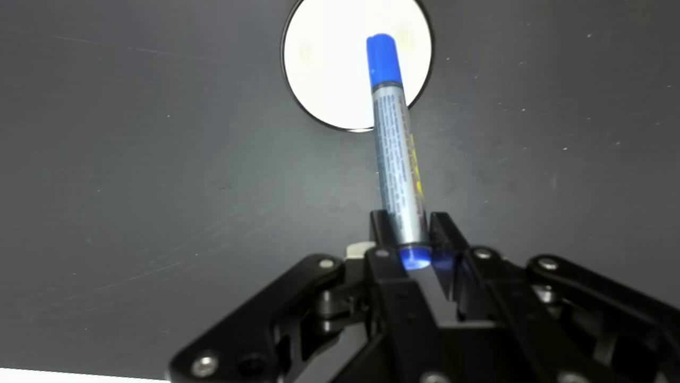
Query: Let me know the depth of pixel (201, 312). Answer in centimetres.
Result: 44.9
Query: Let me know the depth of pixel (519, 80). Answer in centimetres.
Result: 33.6
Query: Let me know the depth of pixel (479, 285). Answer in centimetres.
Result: 11.0
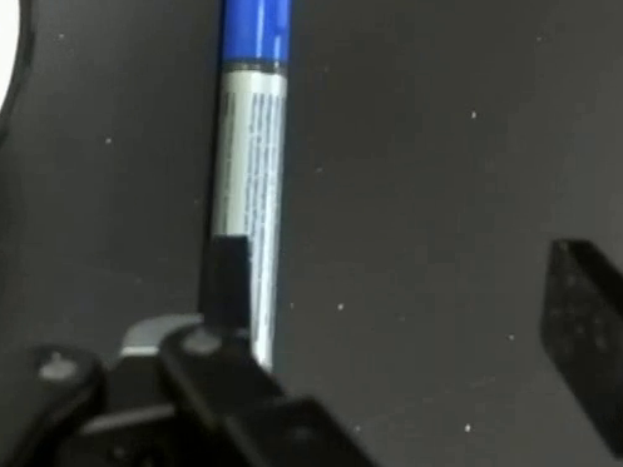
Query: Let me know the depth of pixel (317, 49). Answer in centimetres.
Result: 26.9
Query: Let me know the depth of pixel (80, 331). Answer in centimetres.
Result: 24.5
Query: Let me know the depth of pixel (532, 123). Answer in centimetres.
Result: 29.7
